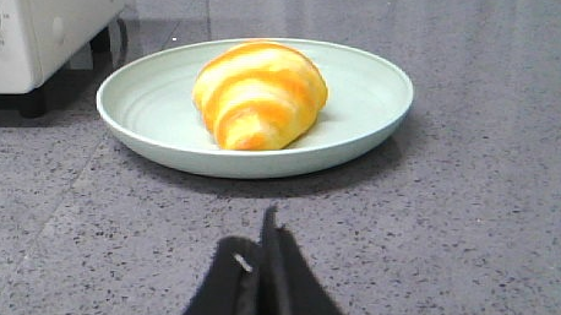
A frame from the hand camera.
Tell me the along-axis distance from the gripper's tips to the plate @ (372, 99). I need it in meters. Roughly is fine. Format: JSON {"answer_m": 0.28}
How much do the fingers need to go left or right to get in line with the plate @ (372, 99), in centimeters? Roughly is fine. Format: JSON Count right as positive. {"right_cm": 8}
